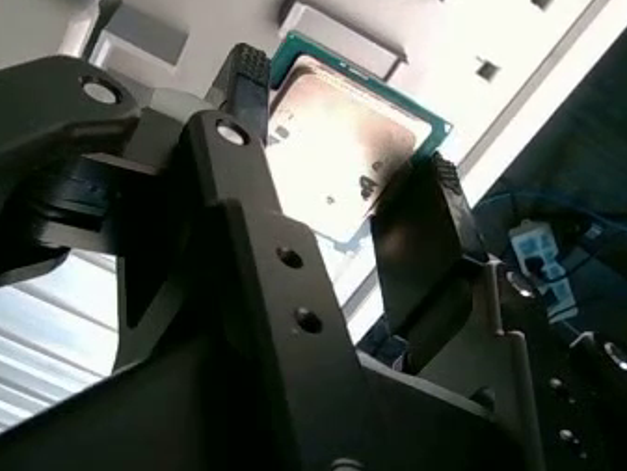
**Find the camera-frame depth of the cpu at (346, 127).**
About 5.8 inches

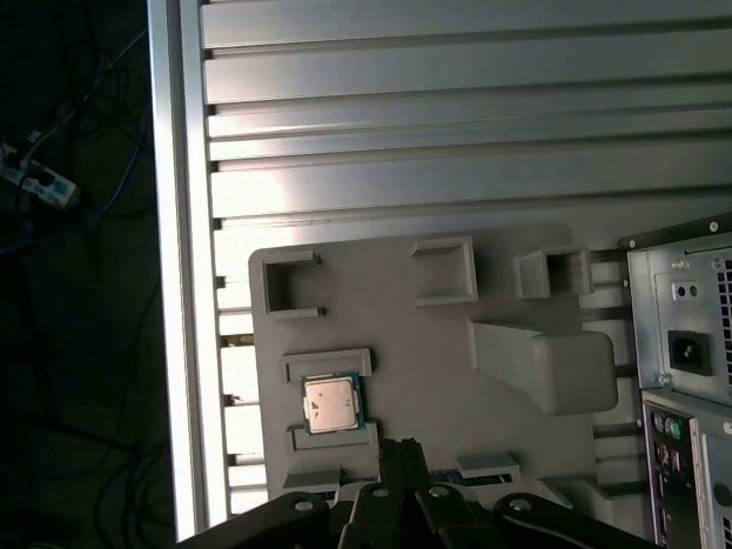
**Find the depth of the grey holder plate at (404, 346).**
About 12.1 inches

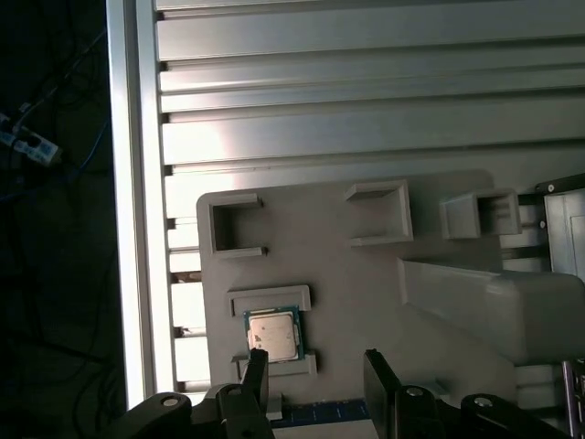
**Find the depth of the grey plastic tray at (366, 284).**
About 10.2 inches

